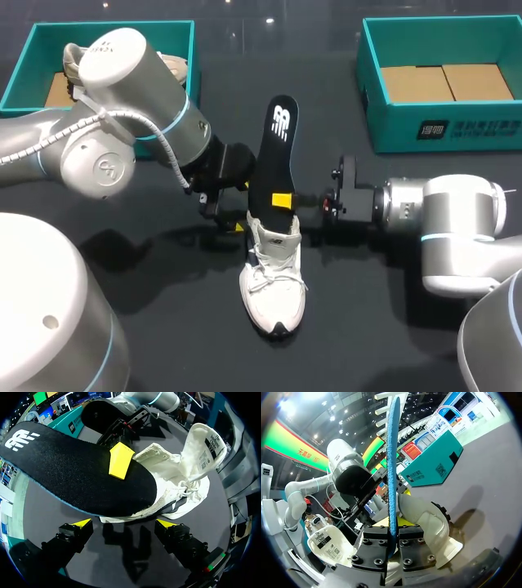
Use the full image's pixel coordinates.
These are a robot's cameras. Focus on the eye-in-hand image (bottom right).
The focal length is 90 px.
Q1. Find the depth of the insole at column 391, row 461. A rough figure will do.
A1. I'd estimate 7cm.

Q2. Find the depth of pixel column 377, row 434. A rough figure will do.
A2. I'd estimate 696cm.

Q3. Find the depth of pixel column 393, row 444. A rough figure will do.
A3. I'd estimate 7cm.

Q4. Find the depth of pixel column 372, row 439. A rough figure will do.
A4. I'd estimate 728cm.

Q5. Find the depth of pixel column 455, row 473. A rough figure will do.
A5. I'd estimate 26cm.

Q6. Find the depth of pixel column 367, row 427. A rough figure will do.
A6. I'd estimate 574cm.

